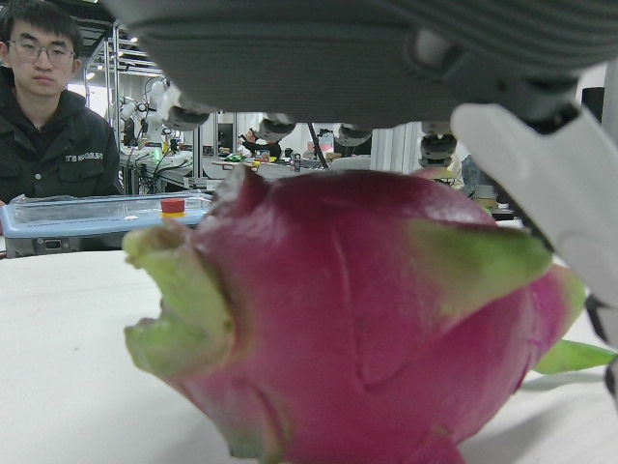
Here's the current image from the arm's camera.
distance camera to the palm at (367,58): 3.2 inches
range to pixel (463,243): 4.4 inches
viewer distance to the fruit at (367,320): 4.1 inches
